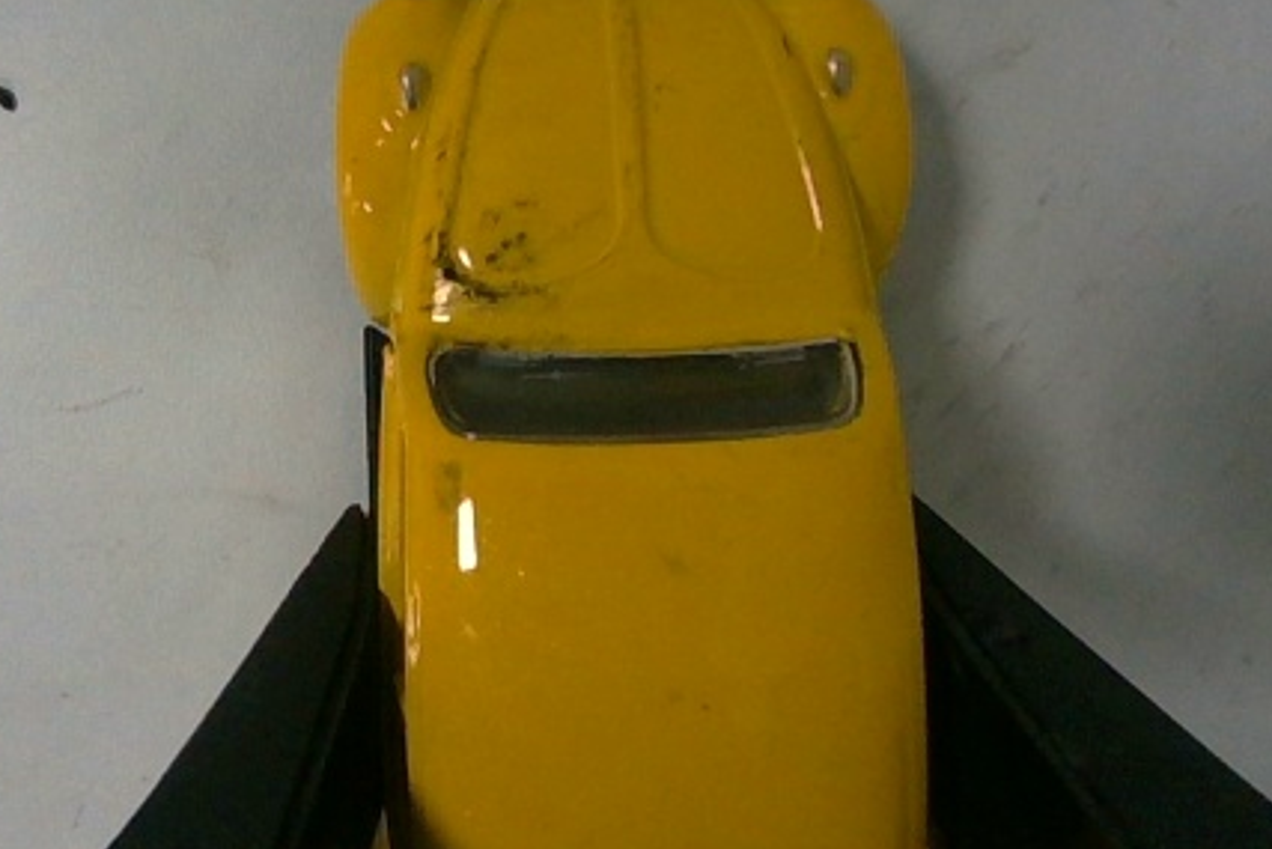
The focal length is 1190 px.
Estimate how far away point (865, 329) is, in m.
0.086
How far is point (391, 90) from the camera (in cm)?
9.5
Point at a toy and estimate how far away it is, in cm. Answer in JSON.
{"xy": [630, 165], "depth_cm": 8.9}
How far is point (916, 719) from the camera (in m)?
0.077
